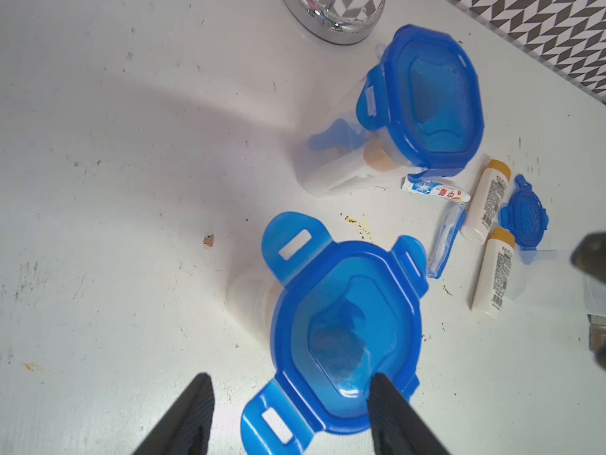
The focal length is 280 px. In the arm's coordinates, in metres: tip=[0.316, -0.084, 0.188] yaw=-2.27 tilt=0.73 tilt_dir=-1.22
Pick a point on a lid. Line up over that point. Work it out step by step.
Lid: at (419, 97)
Spot straight below the gripper: (201, 309)
Gap right in the image ≈ 0.103 m
Gap up in the image ≈ 0.132 m
Image right, in the arm's axes = (cos(yaw), sin(yaw)) = (cos(-2.27), sin(-2.27)) = (-0.644, -0.765)
Image up, in the arm's axes = (-sin(yaw), cos(yaw)) = (0.765, -0.644)
Move = gap right × image right + gap up × image up = 0.103 × (-0.644, -0.765) + 0.132 × (0.765, -0.644) = (0.035, -0.164) m
New position = tip + move = (0.316, -0.084) + (0.035, -0.164) = (0.351, -0.248) m
Length of the move = √(0.035² + (-0.164)²) = 0.168 m
Already lined up (within 0.02 m)? 0.168 ≥ 0.02, so no
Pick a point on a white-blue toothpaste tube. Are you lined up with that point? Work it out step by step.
White-blue toothpaste tube: at (442, 189)
Spot straight below the gripper: (201, 309)
Gap right in the image ≈ 0.292 m
Gap up in the image ≈ 0.127 m
Image right, in the arm's axes = (cos(yaw), sin(yaw)) = (cos(-2.27), sin(-2.27)) = (-0.644, -0.765)
Image up, in the arm's axes = (-sin(yaw), cos(yaw)) = (0.765, -0.644)
Move = gap right × image right + gap up × image up = 0.292 × (-0.644, -0.765) + 0.127 × (0.765, -0.644) = (-0.091, -0.305) m
New position = tip + move = (0.316, -0.084) + (-0.091, -0.305) = (0.225, -0.389) m
Length of the move = √((-0.091)² + (-0.305)²) = 0.318 m
Lined up (within 0.02 m)? 0.318 ≥ 0.02, so no
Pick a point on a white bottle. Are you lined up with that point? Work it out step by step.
White bottle: at (489, 195)
Spot straight below the gripper: (201, 309)
Gap right in the image ≈ 0.374 m
Gap up in the image ≈ 0.126 m
Image right, in the arm's axes = (cos(yaw), sin(yaw)) = (cos(-2.27), sin(-2.27)) = (-0.644, -0.765)
Image up, in the arm's axes = (-sin(yaw), cos(yaw)) = (0.765, -0.644)
Move = gap right × image right + gap up × image up = 0.374 × (-0.644, -0.765) + 0.126 × (0.765, -0.644) = (-0.144, -0.367) m
New position = tip + move = (0.316, -0.084) + (-0.144, -0.367) = (0.172, -0.451) m
Length of the move = √((-0.144)² + (-0.367)²) = 0.394 m
Lined up (within 0.02 m)? 0.394 ≥ 0.02, so no
